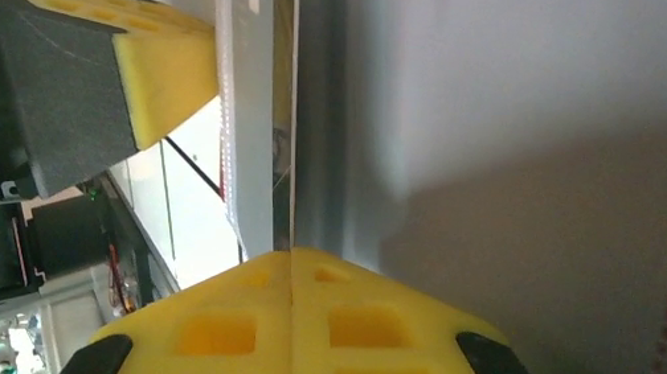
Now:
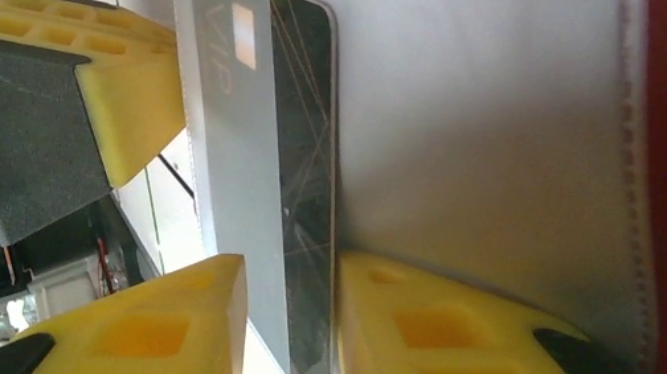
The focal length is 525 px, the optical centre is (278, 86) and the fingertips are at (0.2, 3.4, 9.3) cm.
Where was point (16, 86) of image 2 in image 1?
[63, 50]
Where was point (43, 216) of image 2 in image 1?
[77, 172]
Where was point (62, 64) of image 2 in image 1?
[102, 32]
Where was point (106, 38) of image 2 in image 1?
[143, 20]
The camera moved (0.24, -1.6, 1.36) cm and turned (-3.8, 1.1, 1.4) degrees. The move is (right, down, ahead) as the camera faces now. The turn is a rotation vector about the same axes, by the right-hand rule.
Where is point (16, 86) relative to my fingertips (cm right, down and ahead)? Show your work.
In image 1: (63, 50)
Lens distortion: small
Without the rotation = (63, 50) rotated by (3.8, -1.1, -1.4) degrees = (48, 20)
Parallax in y = 20 - 86 = -66 px
Pixels from centre = 20 - 86 = -66 px
Depth = (focal length * move down - pixels from centre * move ahead) / parallax = (525 * (-1.6) - (-66) * 1.36) / (-66) = (-840 - (-89.76)) / (-66) = -750.24 / (-66) = 11.4 cm
Right of the camera = (x - centre x) * depth / focal length = (16 - 278) * 11.4 / 525 = -5.7 cm
Down from the camera = (y - centre y) * depth / focal length = (86 - 86) * 11.4 / 525 = 0.0 cm
From the fingertips = (right, down, depth) - fingertips = (-5.7, 0.0, 11.4) - (0.2, 3.4, 9.3) = (-5.9, -3.4, 2.1) cm
Would closing now pinch that exact spot? no
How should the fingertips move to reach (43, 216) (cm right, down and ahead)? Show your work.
In image 1: (77, 172)
Lens distortion: small
Without the rotation = (77, 172) rotated by (3.8, -1.1, -1.4) degrees = (69, 142)
Parallax in y = 142 - 216 = -74 px
Pixels from centre = 142 - 86 = 56 px
Depth = (focal length * move down - pixels from centre * move ahead) / parallax = (525 * (-1.6) - 56 * 1.36) / (-74) = (-840 - 76.16) / (-74) = -916.16 / (-74) = 12.4 cm
Right of the camera = (x - centre x) * depth / focal length = (43 - 278) * 12.4 / 525 = -5.6 cm
Down from the camera = (y - centre y) * depth / focal length = (216 - 86) * 12.4 / 525 = 3.1 cm
From the fingertips = (right, down, depth) - fingertips = (-5.6, 3.1, 12.4) - (0.2, 3.4, 9.3) = (-5.8, -0.3, 3.1) cm
Would closing now pinch that exact spot? no
